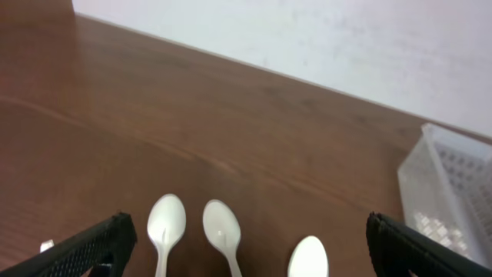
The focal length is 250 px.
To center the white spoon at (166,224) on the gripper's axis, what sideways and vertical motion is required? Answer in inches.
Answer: left 3.2 in; down 4.6 in
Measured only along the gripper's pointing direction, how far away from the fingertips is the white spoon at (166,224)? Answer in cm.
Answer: around 11.8 cm
